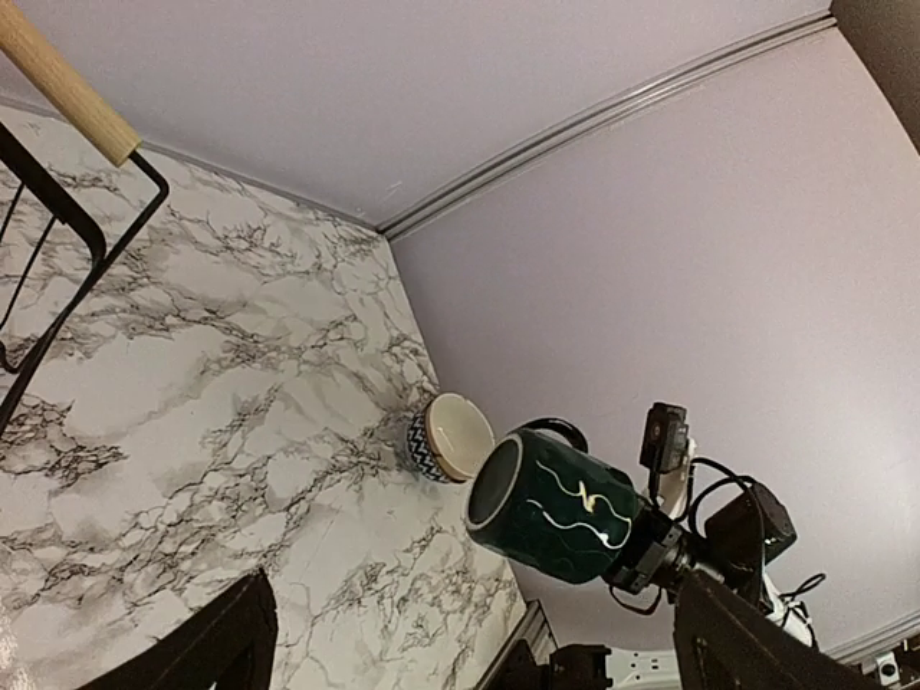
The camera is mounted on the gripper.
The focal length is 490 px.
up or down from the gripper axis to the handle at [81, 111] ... up
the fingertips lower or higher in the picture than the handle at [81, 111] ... lower
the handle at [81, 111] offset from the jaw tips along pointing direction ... 0.116 meters
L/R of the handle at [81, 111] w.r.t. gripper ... left
